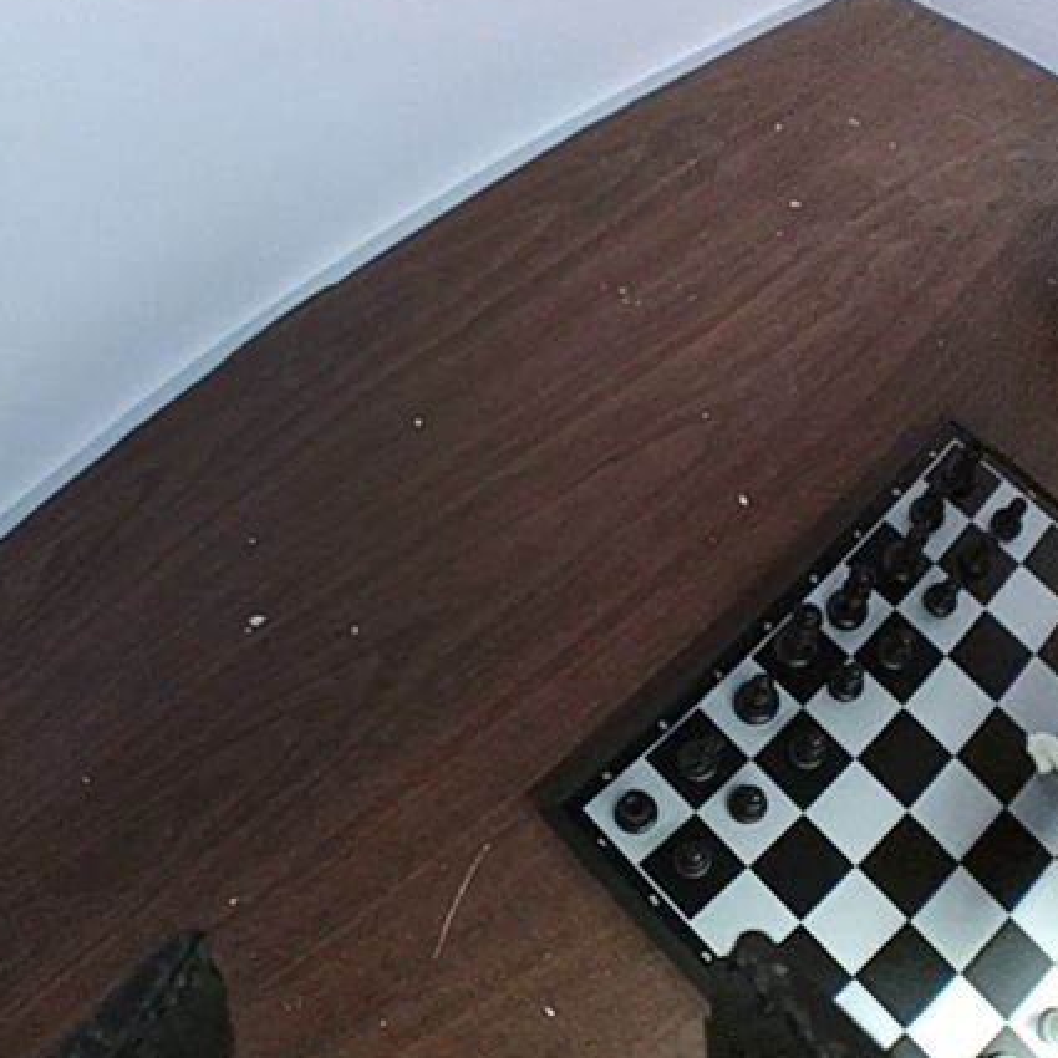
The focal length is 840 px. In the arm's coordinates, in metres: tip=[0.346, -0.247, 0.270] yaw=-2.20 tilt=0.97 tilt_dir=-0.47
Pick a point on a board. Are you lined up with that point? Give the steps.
Board: at (939, 882)
Where the gripper would land if it went straight down: (603, 980)
Gap right in the image ≈ 0.141 m
Gap up in the image ≈ 0.024 m
Image right, in the arm's axes = (cos(yaw), sin(yaw)) = (cos(-2.20), sin(-2.20)) = (-0.589, -0.808)
Image up, in the arm's axes = (-sin(yaw), cos(yaw)) = (0.808, -0.589)
Move = gap right × image right + gap up × image up = 0.141 × (-0.589, -0.808) + 0.024 × (0.808, -0.589) = (-0.064, -0.128) m
Goal = tip + move = (0.346, -0.247) + (-0.064, -0.128) = (0.282, -0.375) m
Length of the move = √((-0.064)² + (-0.128)²) = 0.143 m
Lined up (within 0.02 m)? 0.143 ≥ 0.02, so no
